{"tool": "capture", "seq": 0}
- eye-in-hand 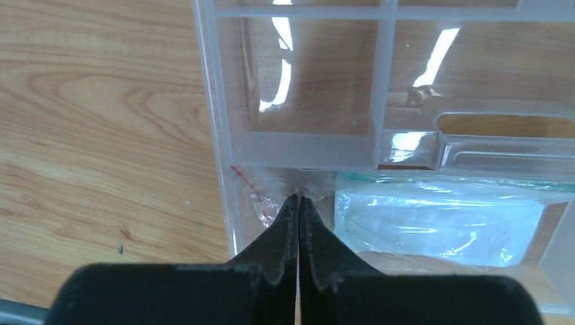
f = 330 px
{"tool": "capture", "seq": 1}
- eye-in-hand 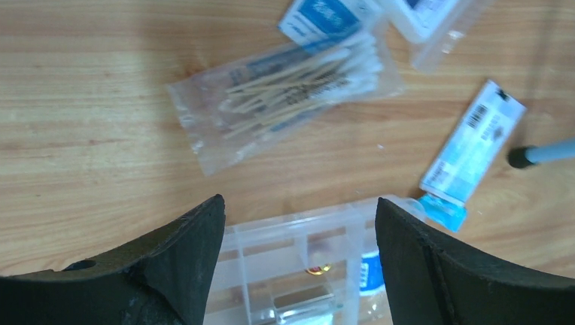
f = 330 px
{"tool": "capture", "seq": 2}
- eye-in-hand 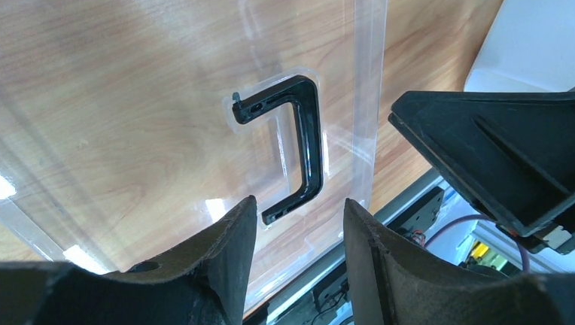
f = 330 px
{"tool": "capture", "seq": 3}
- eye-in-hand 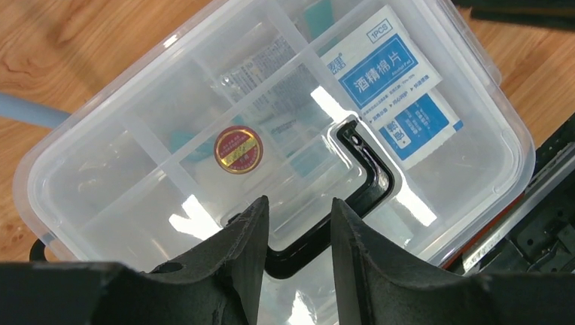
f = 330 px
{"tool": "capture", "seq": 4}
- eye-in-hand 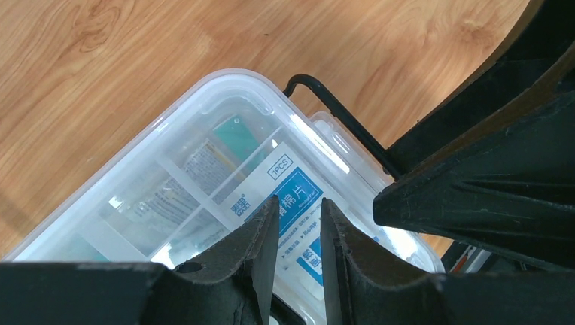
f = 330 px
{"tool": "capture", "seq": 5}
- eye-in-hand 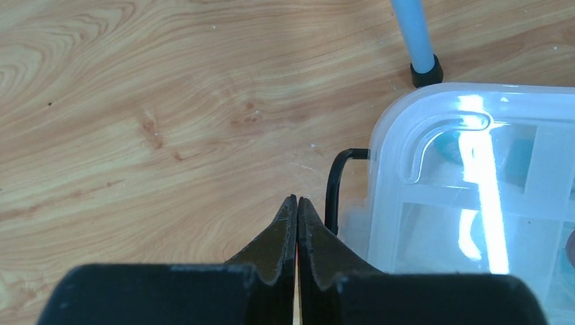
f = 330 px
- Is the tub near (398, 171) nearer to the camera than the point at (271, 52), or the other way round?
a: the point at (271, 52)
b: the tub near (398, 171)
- b: the tub near (398, 171)
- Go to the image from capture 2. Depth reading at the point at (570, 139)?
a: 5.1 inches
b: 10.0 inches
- a: 5.1 inches
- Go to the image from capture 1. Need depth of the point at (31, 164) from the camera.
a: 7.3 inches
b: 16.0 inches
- a: 7.3 inches
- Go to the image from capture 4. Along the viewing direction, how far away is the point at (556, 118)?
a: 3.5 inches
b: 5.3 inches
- a: 3.5 inches
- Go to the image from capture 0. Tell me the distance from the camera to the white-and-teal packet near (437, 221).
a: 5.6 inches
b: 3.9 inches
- a: 5.6 inches
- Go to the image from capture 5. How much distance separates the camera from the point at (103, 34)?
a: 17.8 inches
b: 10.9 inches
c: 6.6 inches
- b: 10.9 inches
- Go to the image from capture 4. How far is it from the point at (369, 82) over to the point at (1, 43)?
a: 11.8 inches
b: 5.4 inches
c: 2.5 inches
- a: 11.8 inches
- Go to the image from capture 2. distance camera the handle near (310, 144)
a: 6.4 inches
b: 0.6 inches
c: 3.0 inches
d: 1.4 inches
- a: 6.4 inches
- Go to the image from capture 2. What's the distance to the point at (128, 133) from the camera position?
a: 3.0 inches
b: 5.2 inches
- b: 5.2 inches
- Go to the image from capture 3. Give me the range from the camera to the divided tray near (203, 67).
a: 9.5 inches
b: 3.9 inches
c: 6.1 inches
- c: 6.1 inches
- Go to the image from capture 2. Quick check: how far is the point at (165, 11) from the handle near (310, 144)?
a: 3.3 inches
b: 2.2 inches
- a: 3.3 inches
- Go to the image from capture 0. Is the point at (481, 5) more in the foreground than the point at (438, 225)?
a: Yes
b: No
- a: Yes
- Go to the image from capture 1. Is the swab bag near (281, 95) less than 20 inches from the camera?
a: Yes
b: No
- a: Yes
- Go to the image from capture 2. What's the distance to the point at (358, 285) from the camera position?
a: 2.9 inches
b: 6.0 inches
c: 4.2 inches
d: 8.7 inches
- c: 4.2 inches
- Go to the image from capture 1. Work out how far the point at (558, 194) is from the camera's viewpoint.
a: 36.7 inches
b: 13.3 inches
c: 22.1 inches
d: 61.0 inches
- b: 13.3 inches
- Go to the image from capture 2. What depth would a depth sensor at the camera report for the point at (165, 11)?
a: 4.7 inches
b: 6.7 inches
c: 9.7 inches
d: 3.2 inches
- a: 4.7 inches
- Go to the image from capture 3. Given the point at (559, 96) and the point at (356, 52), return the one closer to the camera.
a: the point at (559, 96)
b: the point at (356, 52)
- b: the point at (356, 52)
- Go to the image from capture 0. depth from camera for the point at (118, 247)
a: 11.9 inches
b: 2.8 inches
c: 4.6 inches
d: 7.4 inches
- d: 7.4 inches
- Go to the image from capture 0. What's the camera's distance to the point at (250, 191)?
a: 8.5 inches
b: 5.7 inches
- b: 5.7 inches
